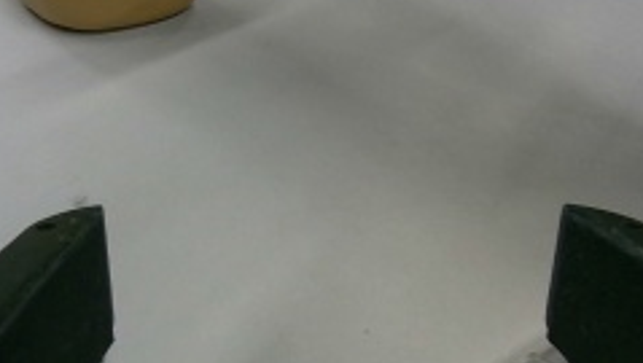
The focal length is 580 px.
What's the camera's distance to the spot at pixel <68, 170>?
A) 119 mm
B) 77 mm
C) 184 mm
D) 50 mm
C
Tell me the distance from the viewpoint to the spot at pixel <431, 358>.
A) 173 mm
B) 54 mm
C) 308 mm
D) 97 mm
A
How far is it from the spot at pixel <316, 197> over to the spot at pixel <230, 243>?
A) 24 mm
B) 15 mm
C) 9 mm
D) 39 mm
D
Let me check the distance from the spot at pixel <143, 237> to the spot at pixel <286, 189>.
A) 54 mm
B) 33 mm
A
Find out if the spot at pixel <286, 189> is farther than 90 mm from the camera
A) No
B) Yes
B
